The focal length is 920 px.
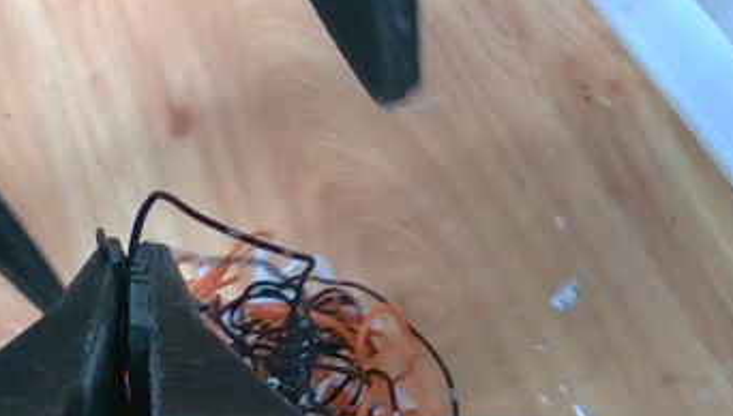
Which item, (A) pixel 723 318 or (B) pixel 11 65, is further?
(B) pixel 11 65

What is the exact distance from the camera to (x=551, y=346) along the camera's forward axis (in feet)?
1.163

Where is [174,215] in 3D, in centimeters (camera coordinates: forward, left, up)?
(39.2, 8.3, -0.3)

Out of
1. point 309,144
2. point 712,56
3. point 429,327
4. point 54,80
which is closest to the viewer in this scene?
point 712,56

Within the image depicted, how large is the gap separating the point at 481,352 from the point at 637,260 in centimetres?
6.5

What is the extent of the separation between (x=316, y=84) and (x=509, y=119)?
0.080 metres

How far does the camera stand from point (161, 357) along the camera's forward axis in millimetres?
93

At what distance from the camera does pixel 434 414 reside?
1.158 ft

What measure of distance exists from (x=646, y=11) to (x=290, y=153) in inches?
5.69

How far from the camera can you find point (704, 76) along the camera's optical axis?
1.097 feet

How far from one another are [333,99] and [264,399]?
0.317m

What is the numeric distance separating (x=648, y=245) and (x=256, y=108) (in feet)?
0.533

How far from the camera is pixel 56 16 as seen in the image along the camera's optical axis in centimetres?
43.3

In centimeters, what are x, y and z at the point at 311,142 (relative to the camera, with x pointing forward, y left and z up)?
(39.2, 2.4, 2.8)

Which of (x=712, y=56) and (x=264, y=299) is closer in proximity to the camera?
(x=712, y=56)

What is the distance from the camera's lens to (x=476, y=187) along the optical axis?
1.234 ft

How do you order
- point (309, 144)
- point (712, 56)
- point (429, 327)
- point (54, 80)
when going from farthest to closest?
point (54, 80) → point (309, 144) → point (429, 327) → point (712, 56)

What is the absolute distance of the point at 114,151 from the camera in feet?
1.329

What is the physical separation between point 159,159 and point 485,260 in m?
0.144

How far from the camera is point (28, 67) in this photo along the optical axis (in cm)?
42.6

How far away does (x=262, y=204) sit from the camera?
1.271 feet

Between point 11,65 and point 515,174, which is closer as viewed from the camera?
point 515,174

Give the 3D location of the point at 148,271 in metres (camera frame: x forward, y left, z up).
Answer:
(0.125, 0.030, -0.009)
